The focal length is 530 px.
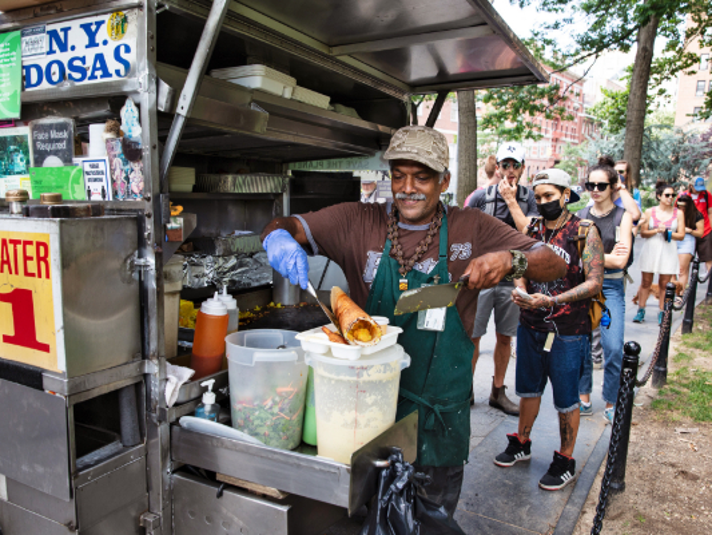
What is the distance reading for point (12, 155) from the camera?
2.17m

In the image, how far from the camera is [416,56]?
3.22 m

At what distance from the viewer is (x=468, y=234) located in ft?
7.64

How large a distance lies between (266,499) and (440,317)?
95 cm

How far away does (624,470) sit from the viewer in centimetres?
355

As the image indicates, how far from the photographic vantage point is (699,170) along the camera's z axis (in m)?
30.9

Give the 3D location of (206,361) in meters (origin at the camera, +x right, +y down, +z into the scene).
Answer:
(-0.62, 0.39, 2.18)

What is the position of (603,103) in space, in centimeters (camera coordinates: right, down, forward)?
(1057, -701, 2300)

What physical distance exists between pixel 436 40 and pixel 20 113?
2.00 metres

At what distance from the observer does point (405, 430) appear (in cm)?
195

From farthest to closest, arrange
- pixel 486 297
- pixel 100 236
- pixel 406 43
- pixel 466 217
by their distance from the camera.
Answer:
pixel 486 297
pixel 406 43
pixel 466 217
pixel 100 236

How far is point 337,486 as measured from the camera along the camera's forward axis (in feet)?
5.40

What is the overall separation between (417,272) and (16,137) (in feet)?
5.75

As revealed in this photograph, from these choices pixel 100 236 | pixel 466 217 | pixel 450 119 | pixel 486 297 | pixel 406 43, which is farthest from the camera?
pixel 450 119

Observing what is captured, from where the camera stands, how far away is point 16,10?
6.63ft

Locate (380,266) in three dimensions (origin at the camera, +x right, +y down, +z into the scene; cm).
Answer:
(10, 0, 225)

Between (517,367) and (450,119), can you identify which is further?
(450,119)

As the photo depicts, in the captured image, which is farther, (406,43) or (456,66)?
(456,66)

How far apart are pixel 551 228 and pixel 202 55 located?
102 inches

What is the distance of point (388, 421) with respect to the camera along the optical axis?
1831 mm

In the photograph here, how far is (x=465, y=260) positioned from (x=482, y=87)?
206cm

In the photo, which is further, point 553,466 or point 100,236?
point 553,466

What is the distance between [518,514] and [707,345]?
4894 millimetres
